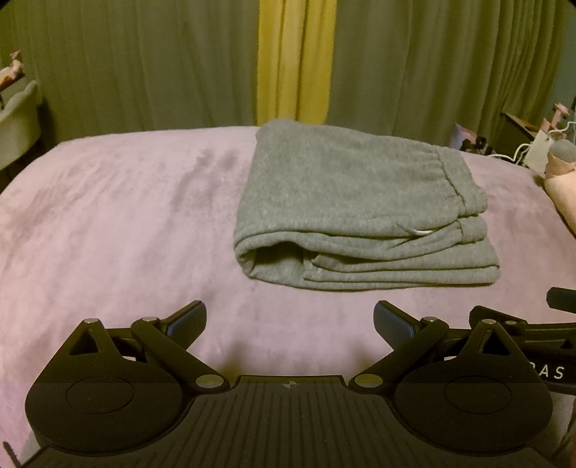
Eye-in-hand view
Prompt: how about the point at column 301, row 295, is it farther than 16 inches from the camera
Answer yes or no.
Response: No

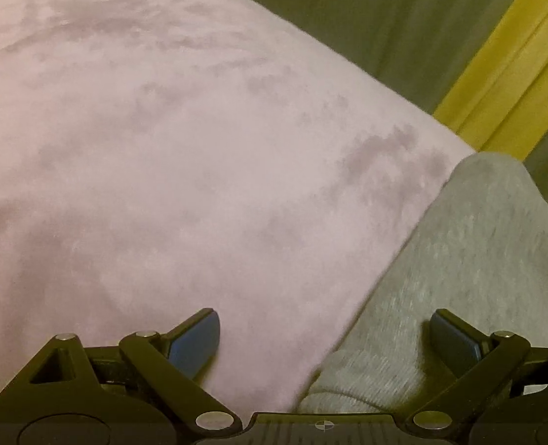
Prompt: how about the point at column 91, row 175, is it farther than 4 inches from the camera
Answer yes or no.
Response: Yes

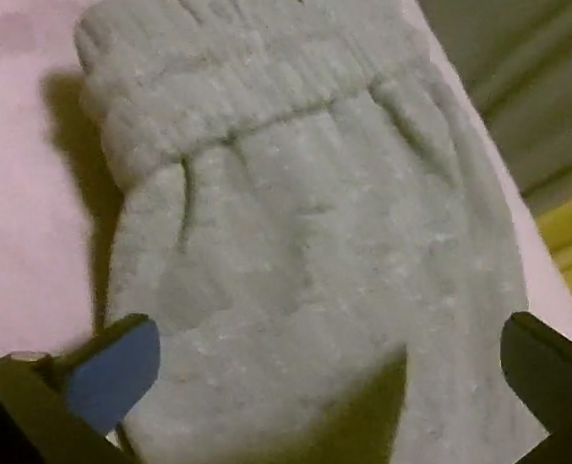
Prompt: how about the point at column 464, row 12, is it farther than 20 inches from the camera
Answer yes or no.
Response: Yes

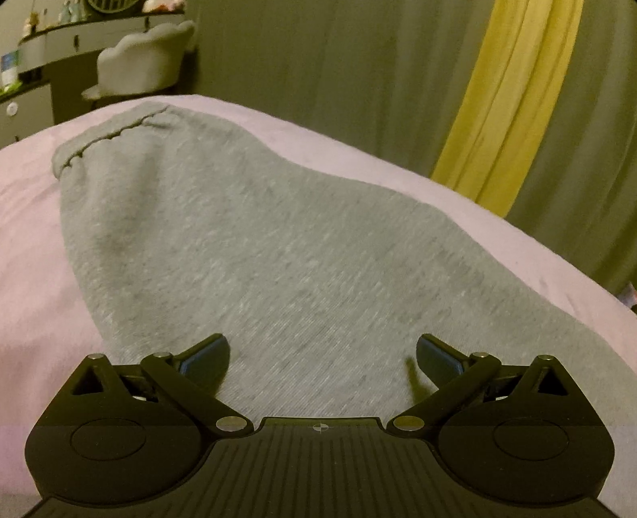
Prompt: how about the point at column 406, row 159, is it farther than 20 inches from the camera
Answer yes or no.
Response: Yes

